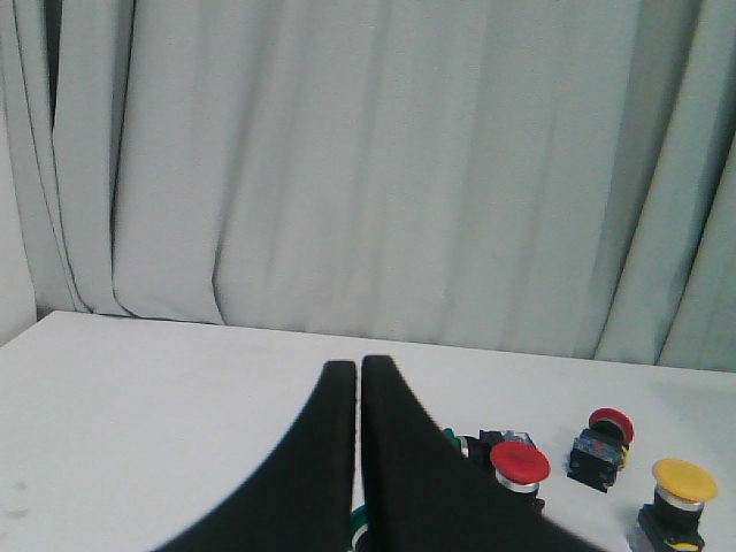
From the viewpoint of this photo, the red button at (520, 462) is 0.370 m away.
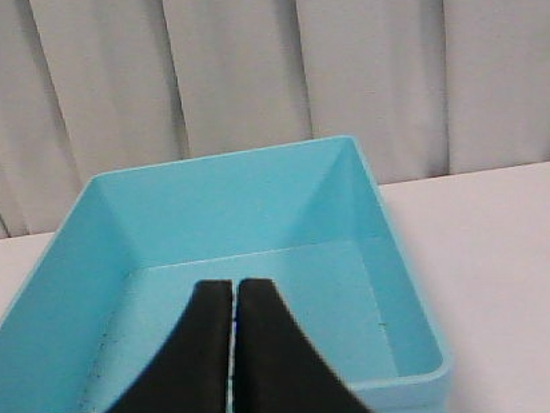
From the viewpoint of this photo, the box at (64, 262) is 0.474 m away.
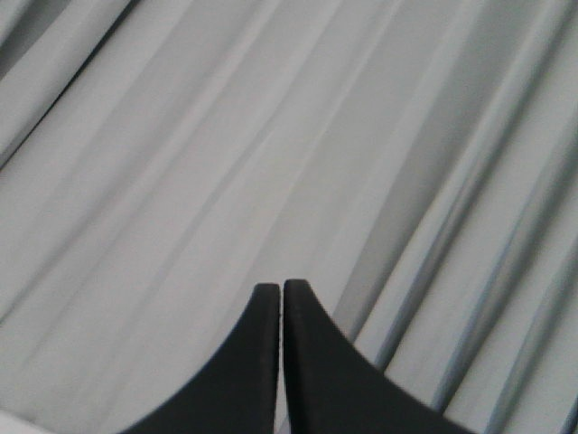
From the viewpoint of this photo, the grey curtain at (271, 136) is 0.664 m away.
